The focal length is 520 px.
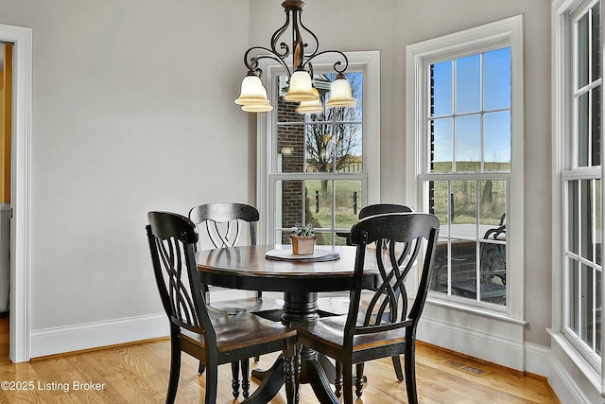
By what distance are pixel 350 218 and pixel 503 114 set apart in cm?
139

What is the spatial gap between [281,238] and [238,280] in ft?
7.01

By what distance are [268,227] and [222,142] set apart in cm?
81

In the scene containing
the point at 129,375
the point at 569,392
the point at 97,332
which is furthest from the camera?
the point at 97,332

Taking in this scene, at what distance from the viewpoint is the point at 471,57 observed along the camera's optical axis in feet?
11.7

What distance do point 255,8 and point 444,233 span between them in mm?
2427

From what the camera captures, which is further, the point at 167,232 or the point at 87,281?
the point at 87,281

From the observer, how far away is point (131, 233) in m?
3.91

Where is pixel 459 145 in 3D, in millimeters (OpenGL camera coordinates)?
(1105, 398, -3658)

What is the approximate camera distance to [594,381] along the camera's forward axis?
2312 millimetres

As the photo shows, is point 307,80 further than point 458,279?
No

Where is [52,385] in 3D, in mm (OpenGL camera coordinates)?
(-1450, -1064, -3021)

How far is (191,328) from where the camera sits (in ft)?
7.35

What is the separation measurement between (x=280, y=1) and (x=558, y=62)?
7.47 ft

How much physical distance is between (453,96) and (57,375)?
125 inches

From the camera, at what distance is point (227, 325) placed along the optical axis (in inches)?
94.8

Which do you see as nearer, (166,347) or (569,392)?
(569,392)

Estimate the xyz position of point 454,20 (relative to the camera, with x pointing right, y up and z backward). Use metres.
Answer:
(1.05, 1.26, -3.61)

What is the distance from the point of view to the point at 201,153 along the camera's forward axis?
167 inches

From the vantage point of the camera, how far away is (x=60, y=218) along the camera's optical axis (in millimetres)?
3615

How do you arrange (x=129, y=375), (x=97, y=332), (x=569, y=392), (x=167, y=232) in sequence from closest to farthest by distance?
(x=167, y=232) → (x=569, y=392) → (x=129, y=375) → (x=97, y=332)

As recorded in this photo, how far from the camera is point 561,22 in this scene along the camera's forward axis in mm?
2930

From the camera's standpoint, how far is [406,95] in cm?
391
